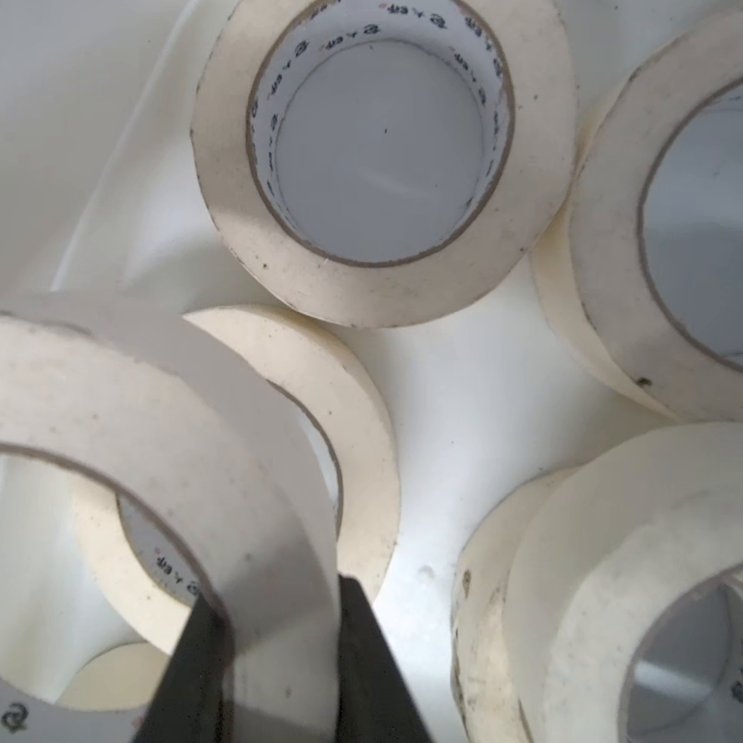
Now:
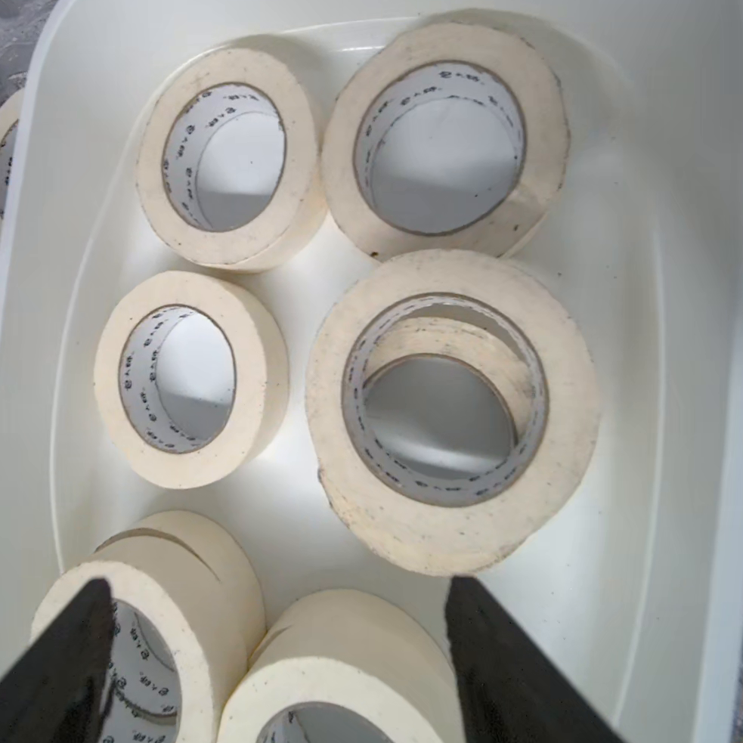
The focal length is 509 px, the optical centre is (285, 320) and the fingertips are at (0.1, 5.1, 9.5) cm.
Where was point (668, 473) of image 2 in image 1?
out of view
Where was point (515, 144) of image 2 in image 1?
out of view
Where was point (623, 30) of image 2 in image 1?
out of view
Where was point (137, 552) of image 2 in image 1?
out of view
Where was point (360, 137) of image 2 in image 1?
[656, 159]
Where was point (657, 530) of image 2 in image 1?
out of view
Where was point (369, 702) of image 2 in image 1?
out of view
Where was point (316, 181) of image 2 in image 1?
[558, 222]
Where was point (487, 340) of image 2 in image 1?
out of view
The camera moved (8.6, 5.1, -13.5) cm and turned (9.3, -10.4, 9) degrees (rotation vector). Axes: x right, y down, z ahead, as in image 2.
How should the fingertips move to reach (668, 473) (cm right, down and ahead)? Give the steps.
Match in image 1: out of view, so can't triangulate
Estimated depth ≈ 19.8 cm
Right of the camera ≈ 15.0 cm
Down from the camera ≈ 5.6 cm
Offset = (right, down, depth) - fingertips = (15.0, 5.6, 19.8) - (0.1, 5.1, 9.5) = (14.9, 0.5, 10.3) cm
Would the fingertips close on that exact spot? no
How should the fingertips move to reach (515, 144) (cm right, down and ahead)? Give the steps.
Match in image 1: out of view, so can't triangulate
Estimated depth ≈ 26.4 cm
Right of the camera ≈ 12.0 cm
Down from the camera ≈ -8.5 cm
Offset = (right, down, depth) - fingertips = (12.0, -8.5, 26.4) - (0.1, 5.1, 9.5) = (11.9, -13.6, 16.9) cm
Would the fingertips close on that exact spot? no
